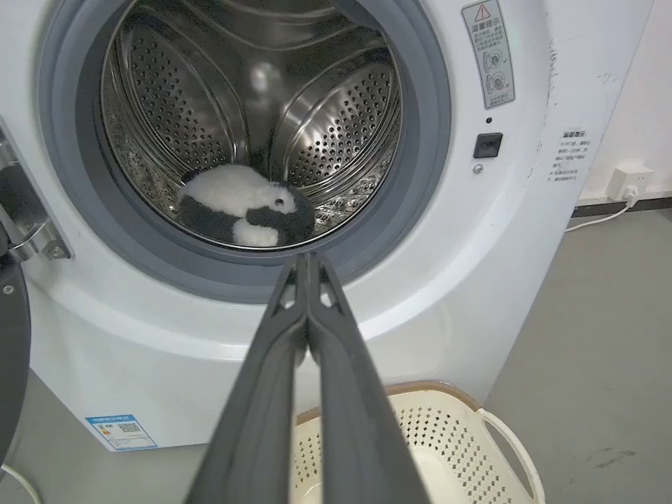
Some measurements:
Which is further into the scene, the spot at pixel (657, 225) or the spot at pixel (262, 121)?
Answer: The spot at pixel (657, 225).
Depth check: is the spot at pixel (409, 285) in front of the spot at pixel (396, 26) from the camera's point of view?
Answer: No.
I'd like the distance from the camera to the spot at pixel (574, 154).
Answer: 302 millimeters.
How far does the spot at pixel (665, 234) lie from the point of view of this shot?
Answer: 996 millimeters.
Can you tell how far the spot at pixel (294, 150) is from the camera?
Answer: 679 millimeters.
